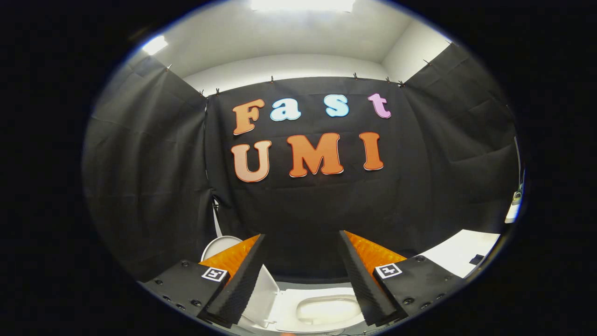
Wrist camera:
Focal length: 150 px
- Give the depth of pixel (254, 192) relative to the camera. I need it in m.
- Depth: 1.081 m.
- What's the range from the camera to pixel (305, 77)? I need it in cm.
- I'd estimate 113.0 cm.
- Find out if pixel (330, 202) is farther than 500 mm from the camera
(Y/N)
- Y
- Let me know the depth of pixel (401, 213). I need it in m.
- About 1.011 m from the camera.
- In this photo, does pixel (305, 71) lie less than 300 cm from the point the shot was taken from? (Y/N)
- Y
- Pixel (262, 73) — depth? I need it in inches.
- Depth: 50.4 in.
